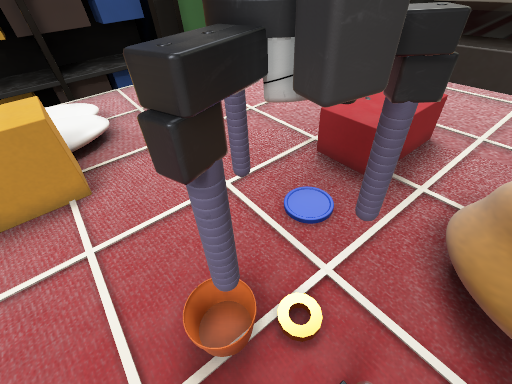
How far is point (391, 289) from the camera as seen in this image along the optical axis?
13.08 inches

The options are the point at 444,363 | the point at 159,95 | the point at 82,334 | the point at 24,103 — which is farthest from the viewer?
the point at 24,103

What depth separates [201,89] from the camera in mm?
78

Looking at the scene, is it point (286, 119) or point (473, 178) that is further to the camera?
point (286, 119)

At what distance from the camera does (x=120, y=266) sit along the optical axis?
0.385 metres

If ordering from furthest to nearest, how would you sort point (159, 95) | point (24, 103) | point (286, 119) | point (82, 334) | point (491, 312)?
point (286, 119), point (24, 103), point (82, 334), point (491, 312), point (159, 95)

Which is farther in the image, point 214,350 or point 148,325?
point 148,325

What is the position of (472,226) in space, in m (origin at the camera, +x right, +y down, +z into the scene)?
(0.247, 0.039, 0.300)

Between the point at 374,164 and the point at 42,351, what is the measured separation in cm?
40.3

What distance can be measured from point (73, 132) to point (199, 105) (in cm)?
69.1

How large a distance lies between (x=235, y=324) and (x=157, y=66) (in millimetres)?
305

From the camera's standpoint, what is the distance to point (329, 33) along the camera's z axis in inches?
3.12

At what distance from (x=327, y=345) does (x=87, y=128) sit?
68.3 centimetres

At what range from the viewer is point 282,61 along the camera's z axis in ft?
0.338

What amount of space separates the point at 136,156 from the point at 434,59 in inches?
24.14

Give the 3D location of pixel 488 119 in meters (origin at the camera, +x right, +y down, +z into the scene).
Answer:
(0.567, -0.177, 0.641)

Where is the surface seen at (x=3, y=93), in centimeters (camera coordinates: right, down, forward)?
(-118.4, -46.2, 123.4)

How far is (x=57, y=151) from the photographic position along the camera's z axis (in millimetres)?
446

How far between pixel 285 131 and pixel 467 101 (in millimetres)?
520

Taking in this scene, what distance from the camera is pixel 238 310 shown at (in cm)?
32.3

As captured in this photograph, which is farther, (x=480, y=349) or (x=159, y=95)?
(x=480, y=349)

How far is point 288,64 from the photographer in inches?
4.08

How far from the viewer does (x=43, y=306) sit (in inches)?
13.60
